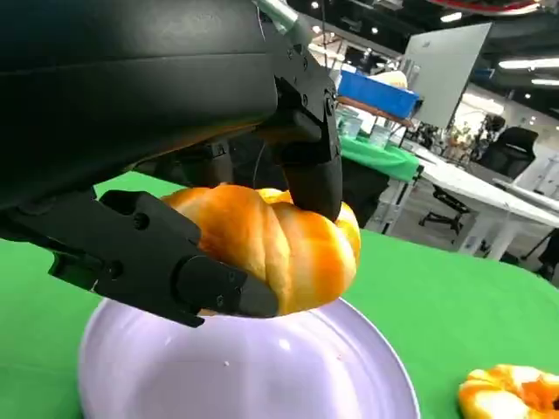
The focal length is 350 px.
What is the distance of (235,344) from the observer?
0.760 ft

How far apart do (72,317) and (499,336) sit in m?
0.404

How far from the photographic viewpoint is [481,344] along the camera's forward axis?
0.342m

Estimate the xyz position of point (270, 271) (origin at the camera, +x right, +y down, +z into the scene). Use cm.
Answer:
(-0.5, 2.2, 12.4)

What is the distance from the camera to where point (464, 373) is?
28.8 cm

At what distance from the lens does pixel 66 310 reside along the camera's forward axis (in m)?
0.220

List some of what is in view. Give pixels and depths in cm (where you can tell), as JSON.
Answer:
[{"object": "bread", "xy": [279, 243]}, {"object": "plate", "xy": [263, 375], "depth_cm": 21.4}]

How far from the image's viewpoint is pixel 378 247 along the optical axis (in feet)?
1.673

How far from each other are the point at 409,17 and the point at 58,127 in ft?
21.372

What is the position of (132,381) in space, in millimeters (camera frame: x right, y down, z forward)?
(-81, 91, 181)

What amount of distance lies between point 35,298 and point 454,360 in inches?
13.07

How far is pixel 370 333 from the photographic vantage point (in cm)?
25.9

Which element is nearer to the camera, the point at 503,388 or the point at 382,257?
the point at 503,388

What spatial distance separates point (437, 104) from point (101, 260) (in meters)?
1.384

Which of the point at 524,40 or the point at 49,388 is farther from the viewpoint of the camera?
the point at 524,40

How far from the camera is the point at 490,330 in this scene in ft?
1.235

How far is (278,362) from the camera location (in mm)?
227

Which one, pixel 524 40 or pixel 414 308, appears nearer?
pixel 414 308
